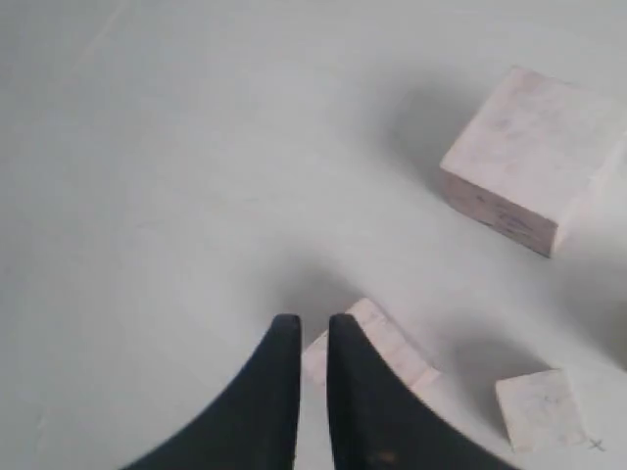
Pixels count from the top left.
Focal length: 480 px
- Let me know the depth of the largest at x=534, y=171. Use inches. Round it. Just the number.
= 11
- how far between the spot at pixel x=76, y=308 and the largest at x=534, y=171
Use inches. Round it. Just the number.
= 16
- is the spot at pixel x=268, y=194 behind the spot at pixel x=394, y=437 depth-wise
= yes
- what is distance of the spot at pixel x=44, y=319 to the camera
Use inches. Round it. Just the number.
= 19
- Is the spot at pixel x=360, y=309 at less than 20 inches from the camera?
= yes
